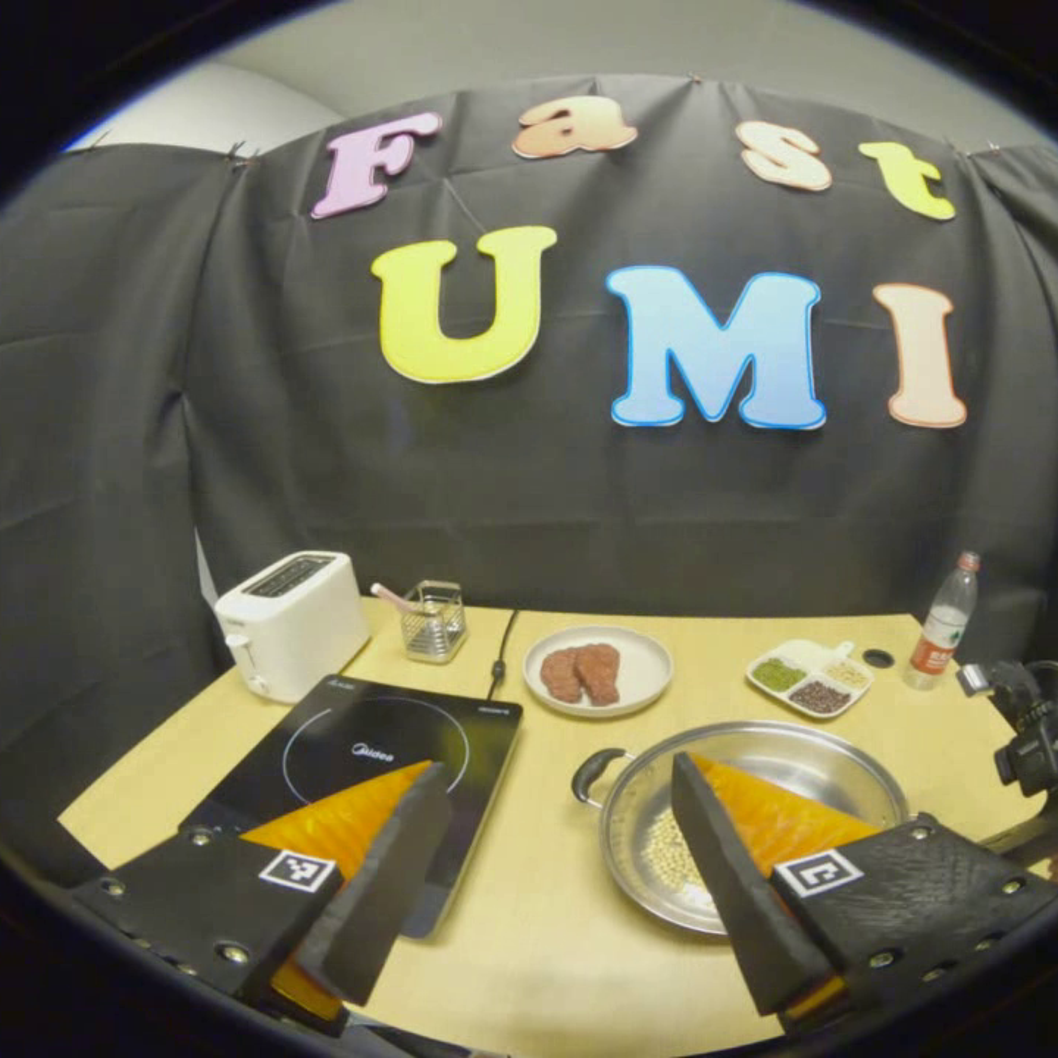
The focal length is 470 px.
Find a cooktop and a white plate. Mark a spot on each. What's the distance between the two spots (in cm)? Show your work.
Cooktop: pixel (360, 729), depth: about 48.6 cm
White plate: pixel (647, 666), depth: about 67.5 cm
Offset in the image plane: about 37.1 cm
Depth offset = 67.5 - 48.6 = 18.9 cm
Total distance = sqrt(offset in the image plane^2 + depth offset^2) = sqrt(37.1^2 + 18.9^2) = 41.6 cm
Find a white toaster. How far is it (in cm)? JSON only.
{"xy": [294, 626], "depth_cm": 57.7}
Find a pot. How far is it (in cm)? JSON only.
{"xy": [791, 754], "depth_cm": 42.5}
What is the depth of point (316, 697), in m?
0.54
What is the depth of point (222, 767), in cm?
43.1
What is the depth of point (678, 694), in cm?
62.1
